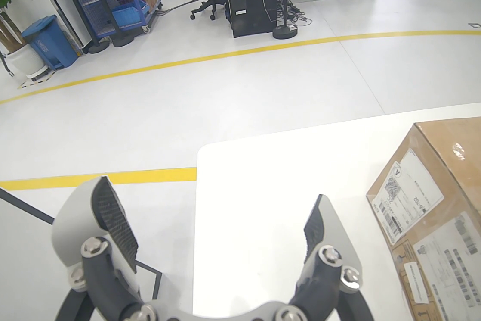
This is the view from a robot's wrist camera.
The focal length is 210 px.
Q1. What's the blue bin at pixel [45, 37]'s width?
A1. ~0.38 m

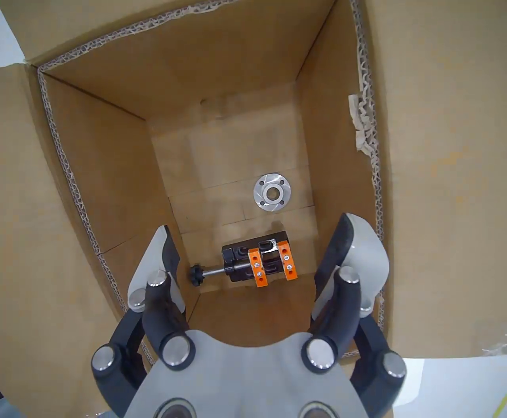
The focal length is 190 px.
Q2. What's the round metal flange at pixel [271, 190]'s width?
A2. ~0.05 m

